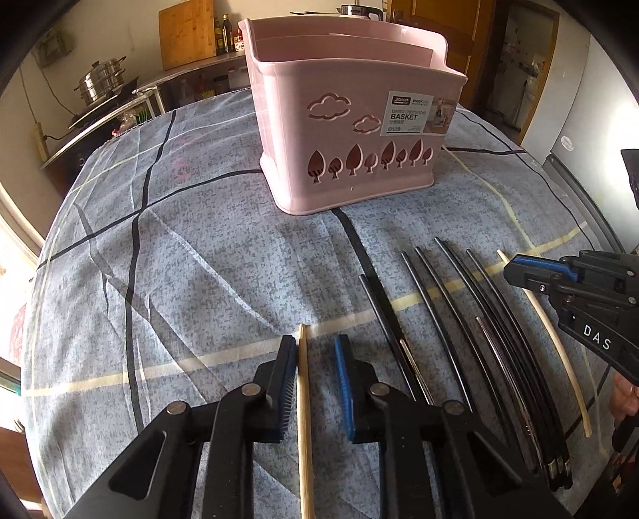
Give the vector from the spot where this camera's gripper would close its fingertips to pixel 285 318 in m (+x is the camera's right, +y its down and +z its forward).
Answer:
(-0.017, -0.014, 0.002)

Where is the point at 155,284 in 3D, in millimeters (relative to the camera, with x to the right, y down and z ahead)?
(-111, 3, 143)

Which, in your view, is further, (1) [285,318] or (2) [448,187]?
(2) [448,187]

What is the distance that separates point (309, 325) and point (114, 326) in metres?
0.14

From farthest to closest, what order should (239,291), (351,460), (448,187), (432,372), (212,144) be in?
1. (212,144)
2. (448,187)
3. (239,291)
4. (432,372)
5. (351,460)

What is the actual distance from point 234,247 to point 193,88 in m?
1.38

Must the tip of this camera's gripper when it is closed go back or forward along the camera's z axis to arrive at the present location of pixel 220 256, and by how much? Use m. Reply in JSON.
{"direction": "forward", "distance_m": 0.021}

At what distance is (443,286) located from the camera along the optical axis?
140 millimetres

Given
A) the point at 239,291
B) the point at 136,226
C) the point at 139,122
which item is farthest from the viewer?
the point at 139,122

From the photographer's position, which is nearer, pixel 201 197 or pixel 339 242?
pixel 339 242

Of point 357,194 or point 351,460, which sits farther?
point 357,194

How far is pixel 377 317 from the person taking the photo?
133 mm

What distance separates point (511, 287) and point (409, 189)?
114 millimetres

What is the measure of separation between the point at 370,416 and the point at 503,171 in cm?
31.5

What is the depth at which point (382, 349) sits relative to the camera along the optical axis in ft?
0.41

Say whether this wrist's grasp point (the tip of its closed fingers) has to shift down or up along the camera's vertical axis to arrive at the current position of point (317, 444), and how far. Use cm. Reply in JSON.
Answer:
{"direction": "down", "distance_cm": 4.5}

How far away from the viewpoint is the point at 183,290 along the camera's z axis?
0.14 metres

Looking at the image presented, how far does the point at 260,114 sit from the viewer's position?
0.15 m

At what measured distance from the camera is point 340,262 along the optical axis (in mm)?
151

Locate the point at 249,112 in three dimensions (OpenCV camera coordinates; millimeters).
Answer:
(-93, -232, 274)

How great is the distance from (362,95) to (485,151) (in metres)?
0.25

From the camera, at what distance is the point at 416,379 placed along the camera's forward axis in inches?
4.52

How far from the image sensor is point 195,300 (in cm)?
13.7

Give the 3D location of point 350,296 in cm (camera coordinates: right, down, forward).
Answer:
(1.9, 1.0, 14.0)

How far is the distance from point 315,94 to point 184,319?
147 millimetres

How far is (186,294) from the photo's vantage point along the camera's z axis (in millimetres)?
138

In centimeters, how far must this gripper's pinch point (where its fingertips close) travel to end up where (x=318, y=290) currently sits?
3.1
